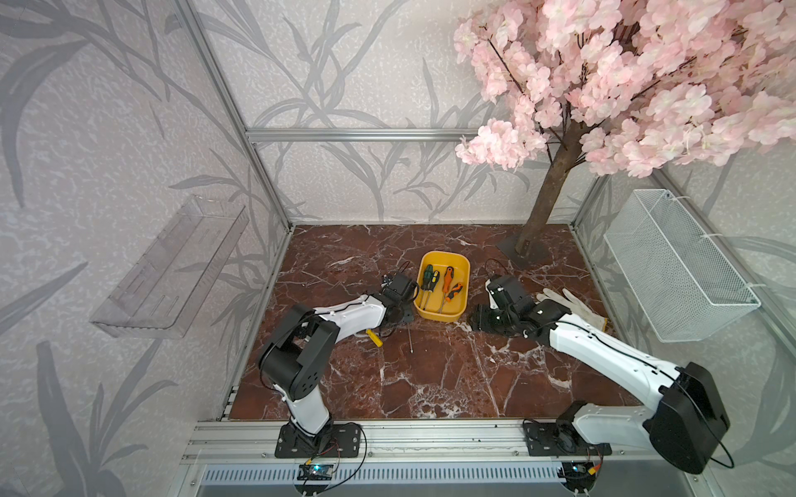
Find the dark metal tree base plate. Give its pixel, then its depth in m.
(542, 255), 1.126 m
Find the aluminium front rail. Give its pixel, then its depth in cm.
(209, 440), 76.3 cm
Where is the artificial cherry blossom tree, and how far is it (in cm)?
(641, 88), 56.5 cm
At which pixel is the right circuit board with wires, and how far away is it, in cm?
(581, 476), 72.6 cm
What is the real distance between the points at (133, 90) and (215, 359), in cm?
67.0
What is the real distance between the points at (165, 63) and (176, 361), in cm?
68.3
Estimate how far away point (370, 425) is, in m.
0.79
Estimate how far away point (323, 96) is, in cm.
89.1
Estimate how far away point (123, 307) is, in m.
0.58
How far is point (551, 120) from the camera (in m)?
0.67
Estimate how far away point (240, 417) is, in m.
0.79
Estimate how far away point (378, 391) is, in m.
0.83
